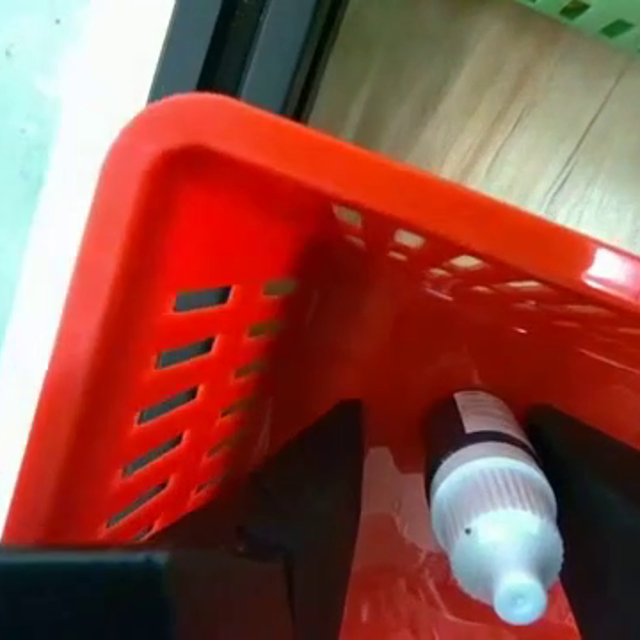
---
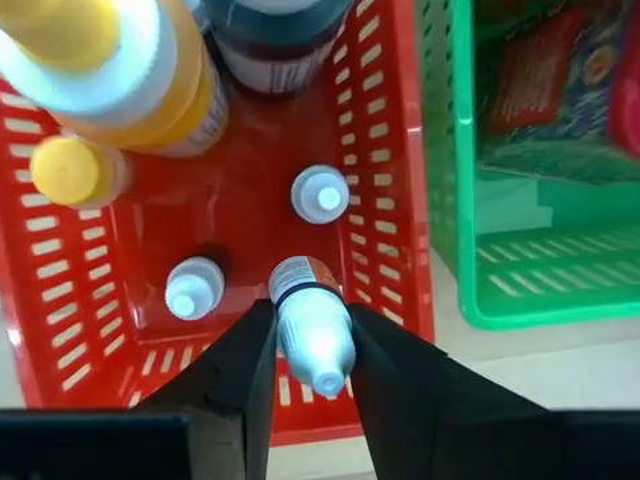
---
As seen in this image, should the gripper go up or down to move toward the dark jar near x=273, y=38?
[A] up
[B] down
[A] up

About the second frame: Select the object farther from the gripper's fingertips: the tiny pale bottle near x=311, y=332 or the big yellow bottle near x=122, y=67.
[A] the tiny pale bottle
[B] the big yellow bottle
[B] the big yellow bottle

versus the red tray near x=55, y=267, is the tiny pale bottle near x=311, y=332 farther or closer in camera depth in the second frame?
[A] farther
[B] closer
[B] closer

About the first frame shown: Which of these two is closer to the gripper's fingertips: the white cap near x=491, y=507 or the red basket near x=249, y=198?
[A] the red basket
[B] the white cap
[B] the white cap

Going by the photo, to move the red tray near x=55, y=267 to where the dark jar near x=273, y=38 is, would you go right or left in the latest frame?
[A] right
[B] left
[A] right

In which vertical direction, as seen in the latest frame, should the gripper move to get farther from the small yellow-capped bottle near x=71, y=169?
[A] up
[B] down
[B] down

